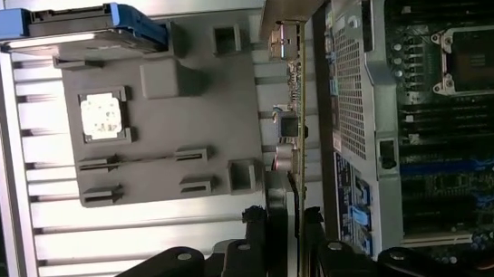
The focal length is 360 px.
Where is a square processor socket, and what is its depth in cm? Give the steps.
Position in the image: (478, 54)
Edge pixels: (474, 26), (477, 94)
Size in the image = √((477 - 474)² + (94 - 26)²) = 68 px
Physical size ≈ 7.5 cm
Distance from the camera = focal length · physical size / size in the image = 360 · 7.5 / 68 = 39.7 cm
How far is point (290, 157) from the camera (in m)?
0.159
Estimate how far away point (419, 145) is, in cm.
39.7
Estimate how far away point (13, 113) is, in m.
0.416
